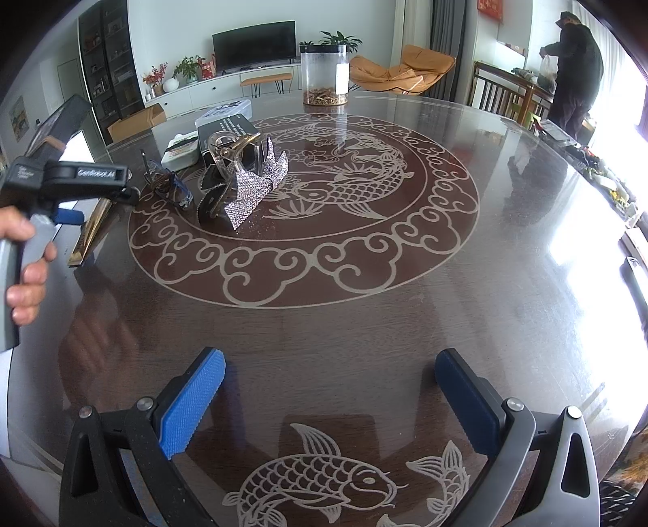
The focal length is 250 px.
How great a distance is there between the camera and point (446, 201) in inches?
7.33

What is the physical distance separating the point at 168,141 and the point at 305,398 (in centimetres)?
43.1

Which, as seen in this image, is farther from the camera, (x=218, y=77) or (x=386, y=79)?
(x=218, y=77)

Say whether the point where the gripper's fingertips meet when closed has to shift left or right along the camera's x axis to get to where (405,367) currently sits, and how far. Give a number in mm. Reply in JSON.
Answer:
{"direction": "right", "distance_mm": 36}

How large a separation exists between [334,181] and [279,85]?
8.530 ft

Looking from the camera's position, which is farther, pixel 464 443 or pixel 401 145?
pixel 401 145

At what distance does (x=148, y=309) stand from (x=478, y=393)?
177mm

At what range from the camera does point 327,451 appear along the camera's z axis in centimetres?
8.7

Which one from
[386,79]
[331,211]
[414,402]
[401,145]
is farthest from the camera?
[386,79]

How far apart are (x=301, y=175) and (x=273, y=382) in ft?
0.560

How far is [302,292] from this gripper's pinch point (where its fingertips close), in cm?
3.3

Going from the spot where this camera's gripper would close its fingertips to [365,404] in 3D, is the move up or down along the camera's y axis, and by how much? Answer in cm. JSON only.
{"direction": "down", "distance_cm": 1.9}

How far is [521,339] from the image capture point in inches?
4.44

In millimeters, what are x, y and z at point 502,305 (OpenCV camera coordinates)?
(109, 17, 127)

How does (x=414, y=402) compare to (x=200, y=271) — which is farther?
(x=200, y=271)

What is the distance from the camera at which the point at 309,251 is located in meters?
0.152

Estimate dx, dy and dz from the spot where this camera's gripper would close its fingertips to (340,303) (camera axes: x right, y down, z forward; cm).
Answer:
(0.5, -2.3, 0.1)

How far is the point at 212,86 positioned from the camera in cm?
186.1

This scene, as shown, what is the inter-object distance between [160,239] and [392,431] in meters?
0.200

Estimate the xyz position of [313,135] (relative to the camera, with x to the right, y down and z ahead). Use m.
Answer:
(-0.017, -0.170, 0.263)

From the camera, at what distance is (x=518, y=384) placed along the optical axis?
97 millimetres

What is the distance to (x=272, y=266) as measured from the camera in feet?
0.477

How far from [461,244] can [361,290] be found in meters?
0.084

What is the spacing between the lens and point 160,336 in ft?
0.383

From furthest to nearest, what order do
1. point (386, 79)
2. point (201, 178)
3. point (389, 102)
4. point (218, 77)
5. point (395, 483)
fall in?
point (218, 77)
point (386, 79)
point (389, 102)
point (201, 178)
point (395, 483)

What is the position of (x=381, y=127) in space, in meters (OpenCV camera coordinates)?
(0.072, -0.201, 0.285)

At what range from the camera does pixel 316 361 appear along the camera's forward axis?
0.367ft
